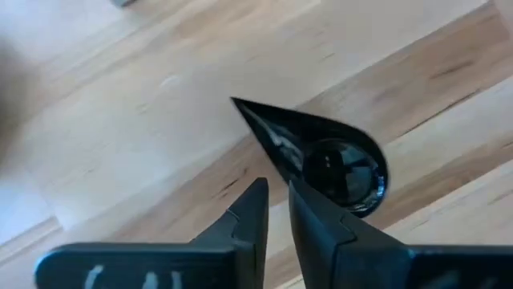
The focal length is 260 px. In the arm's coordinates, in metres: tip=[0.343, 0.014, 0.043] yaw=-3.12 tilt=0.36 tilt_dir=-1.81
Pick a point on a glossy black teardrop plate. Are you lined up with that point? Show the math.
Glossy black teardrop plate: pixel (321, 151)
Going straight down, the gripper lands at: (270, 181)
Offset right in the image ~ 0.023 m
Offset up in the image ~ 0.017 m
Image right, in the arm's axes = (cos(yaw), sin(yaw)) = (cos(-3.12), sin(-3.12)) = (-1.000, -0.022)
Image up, in the arm's axes = (-sin(yaw), cos(yaw)) = (0.022, -1.000)
Move = offset right * image right + offset up * image up = 0.023 * (-1.000, -0.022) + 0.017 * (0.022, -1.000) = (-0.023, -0.018) m
Target = tip + move = (0.343, 0.014) + (-0.023, -0.018) = (0.320, -0.004) m
Distance to move = sqrt((-0.023)**2 + (-0.018)**2) = 0.029 m
Lined up (within 0.02 m)? 0.029 >= 0.02, so no
